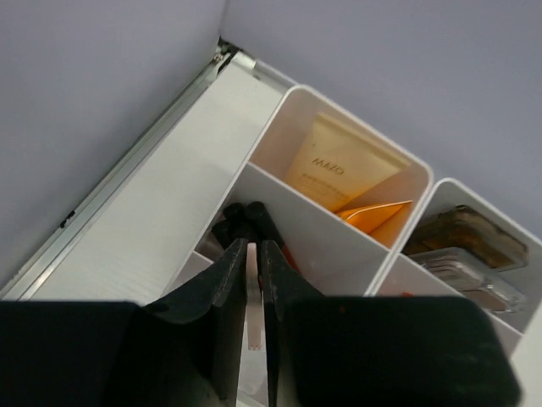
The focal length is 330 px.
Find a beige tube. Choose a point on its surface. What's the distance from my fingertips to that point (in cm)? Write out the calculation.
Where the fingertips would meet: at (255, 246), depth ≈ 14.9 cm
Beige tube: at (337, 164), depth ≈ 17.9 cm
Ahead = object depth − fingertip depth = 17.9 − 14.9 = 3.0 cm
Right of the fingertips ≈ 4.3 cm
Down from the fingertips ≈ -4.1 cm
Total distance = √(ahead² + right² + down²) = √(3.0² + 4.3² + (-4.1)²) = 6.7 cm
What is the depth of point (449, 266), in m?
0.174
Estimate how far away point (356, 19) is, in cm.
29.5
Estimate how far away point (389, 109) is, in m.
0.354
